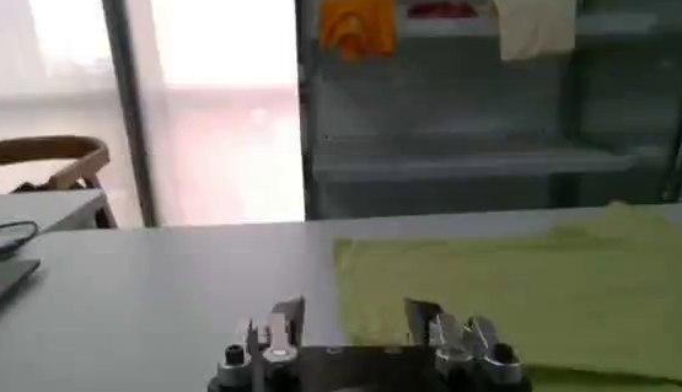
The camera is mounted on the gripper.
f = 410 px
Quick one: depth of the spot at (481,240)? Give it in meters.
That's 0.482 meters.
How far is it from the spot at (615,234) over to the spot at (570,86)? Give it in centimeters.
My estimate is 110.7 centimeters.
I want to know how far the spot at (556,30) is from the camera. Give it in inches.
Looks like 40.5 inches.
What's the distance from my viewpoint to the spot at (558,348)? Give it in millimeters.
The camera is 297 millimeters from the spot at (558,348).
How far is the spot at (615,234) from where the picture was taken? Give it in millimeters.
About 493 millimeters.
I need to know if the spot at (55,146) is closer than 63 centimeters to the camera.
Nope.
